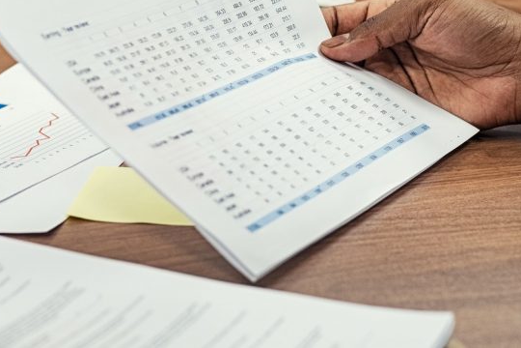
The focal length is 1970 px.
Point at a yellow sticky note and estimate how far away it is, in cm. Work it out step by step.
Pixel: (124, 199)
Edge pixels: (79, 190), (192, 221)
Apparent size = √((192 - 79)² + (221 - 190)²) = 117 px
True size ≈ 7.1 cm
Distance = focal length · true size / apparent size = 1970 · 7.1 / 117 = 119.5 cm
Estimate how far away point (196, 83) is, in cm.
120.3
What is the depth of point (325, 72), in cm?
128.8
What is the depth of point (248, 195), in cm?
114.9
